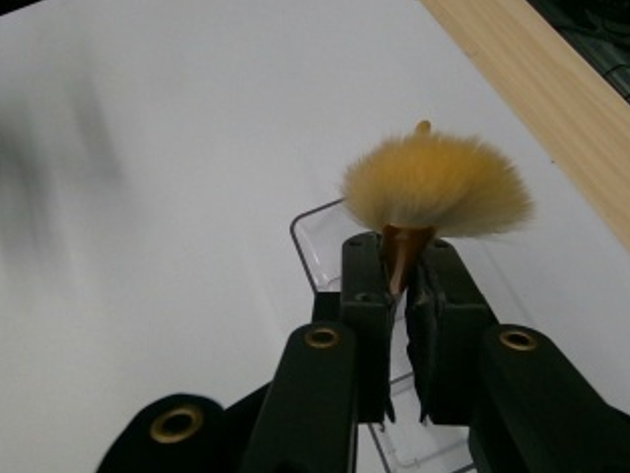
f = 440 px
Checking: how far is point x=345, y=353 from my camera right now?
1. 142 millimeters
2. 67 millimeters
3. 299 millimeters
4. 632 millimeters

2

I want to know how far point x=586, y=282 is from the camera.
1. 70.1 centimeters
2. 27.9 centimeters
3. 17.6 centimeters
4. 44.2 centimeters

2

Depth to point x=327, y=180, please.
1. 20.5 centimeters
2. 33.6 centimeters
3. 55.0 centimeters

2

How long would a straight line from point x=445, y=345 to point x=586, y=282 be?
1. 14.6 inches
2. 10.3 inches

2

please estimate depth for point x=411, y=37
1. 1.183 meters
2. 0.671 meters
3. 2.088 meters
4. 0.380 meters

4

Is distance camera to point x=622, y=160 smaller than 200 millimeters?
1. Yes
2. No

2

